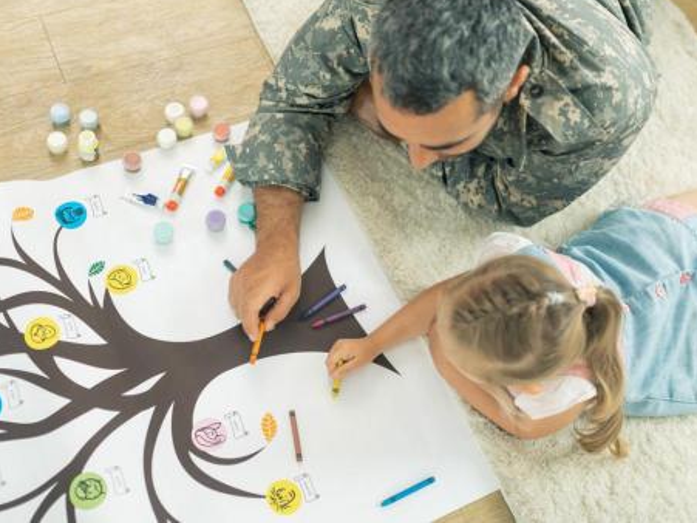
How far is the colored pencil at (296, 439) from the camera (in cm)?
121.7
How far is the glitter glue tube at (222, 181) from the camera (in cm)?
140.4
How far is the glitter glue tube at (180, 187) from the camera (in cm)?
138.1
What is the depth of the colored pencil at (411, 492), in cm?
119.6
